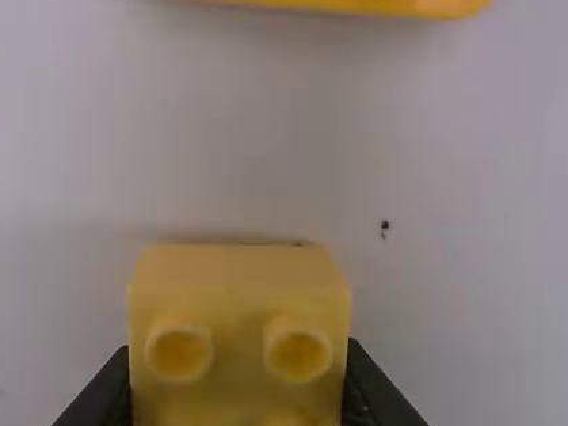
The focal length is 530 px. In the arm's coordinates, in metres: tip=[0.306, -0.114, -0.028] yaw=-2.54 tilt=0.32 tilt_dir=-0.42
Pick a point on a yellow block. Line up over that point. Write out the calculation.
Yellow block: at (236, 285)
Going straight down, the gripper lands at: (236, 372)
Error right in the image ≈ 0.002 m
Error up in the image ≈ 0.023 m
Image right, in the arm's axes = (cos(yaw), sin(yaw)) = (cos(-2.54), sin(-2.54)) = (-0.824, -0.566)
Image up, in the arm's axes = (-sin(yaw), cos(yaw)) = (0.566, -0.824)
Move = error right × image right + error up × image up = 0.002 × (-0.824, -0.566) + 0.023 × (0.566, -0.824) = (0.011, -0.020) m
Target = tip + move = (0.306, -0.114) + (0.011, -0.020) = (0.317, -0.134) m
Length of the move = √(0.011² + (-0.020)²) = 0.023 m
Already lined up (within 0.02 m)? 0.023 ≥ 0.02, so no
